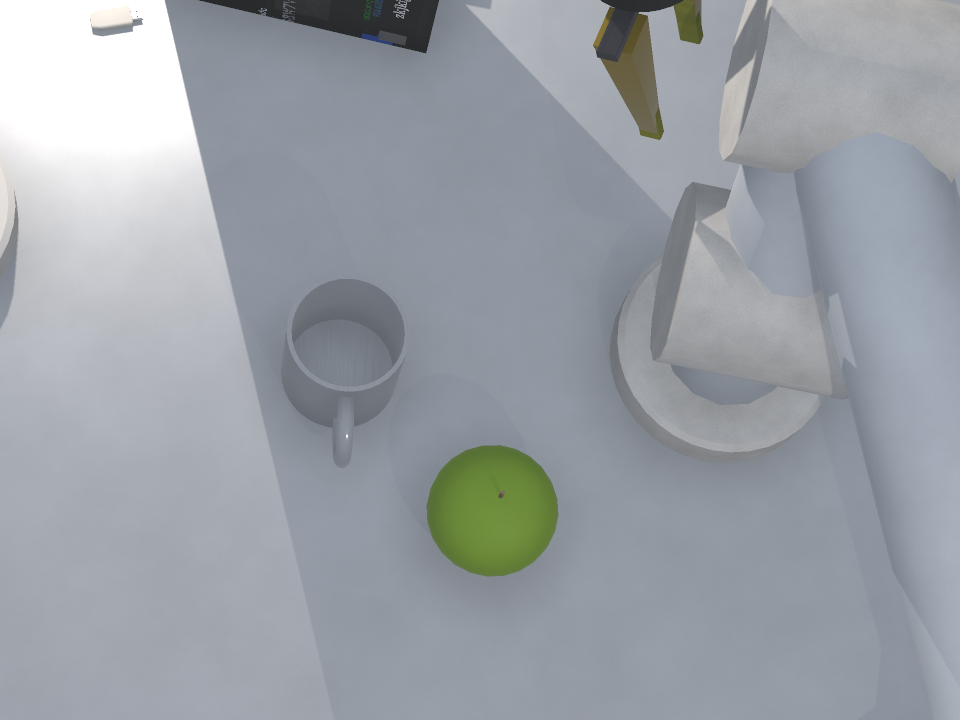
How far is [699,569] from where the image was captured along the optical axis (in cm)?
138.7

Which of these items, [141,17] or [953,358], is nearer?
[953,358]

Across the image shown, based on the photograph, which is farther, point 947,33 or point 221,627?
point 221,627

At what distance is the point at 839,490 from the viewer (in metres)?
1.415

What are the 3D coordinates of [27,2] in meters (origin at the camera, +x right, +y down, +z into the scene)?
(-0.300, -0.237, 1.442)

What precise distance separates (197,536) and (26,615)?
0.374ft

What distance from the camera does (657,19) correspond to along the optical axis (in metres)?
1.498

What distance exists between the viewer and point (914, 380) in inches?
44.96

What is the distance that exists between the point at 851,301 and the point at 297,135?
1.446 ft

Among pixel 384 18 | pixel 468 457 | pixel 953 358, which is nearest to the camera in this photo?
pixel 953 358

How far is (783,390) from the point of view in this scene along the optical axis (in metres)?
1.392

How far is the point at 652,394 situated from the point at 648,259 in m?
0.110

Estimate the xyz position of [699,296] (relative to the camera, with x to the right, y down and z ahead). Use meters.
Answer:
(0.126, -0.036, 1.244)

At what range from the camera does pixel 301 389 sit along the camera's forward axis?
1338 millimetres

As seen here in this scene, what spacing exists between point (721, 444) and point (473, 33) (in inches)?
13.09

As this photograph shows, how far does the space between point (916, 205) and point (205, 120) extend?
1.663 feet

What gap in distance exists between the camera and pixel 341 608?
4.431ft

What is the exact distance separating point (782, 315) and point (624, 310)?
170 millimetres

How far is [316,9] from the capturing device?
143.7 centimetres

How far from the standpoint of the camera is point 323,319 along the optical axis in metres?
1.395

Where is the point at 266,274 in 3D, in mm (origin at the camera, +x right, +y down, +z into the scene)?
(-138, -55, 1408)

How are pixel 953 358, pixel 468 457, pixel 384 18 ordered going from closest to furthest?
pixel 953 358 < pixel 468 457 < pixel 384 18
